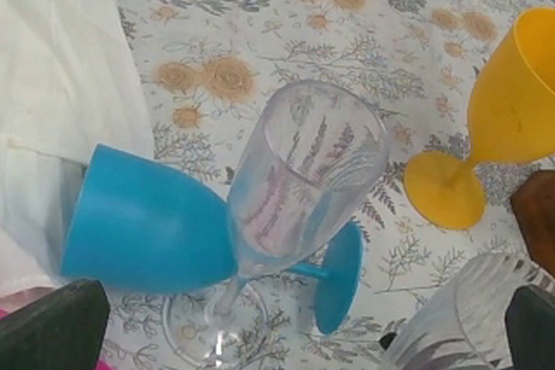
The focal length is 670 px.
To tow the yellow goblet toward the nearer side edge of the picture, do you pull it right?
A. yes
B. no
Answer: A
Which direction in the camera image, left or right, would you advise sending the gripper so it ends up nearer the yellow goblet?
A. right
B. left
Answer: A
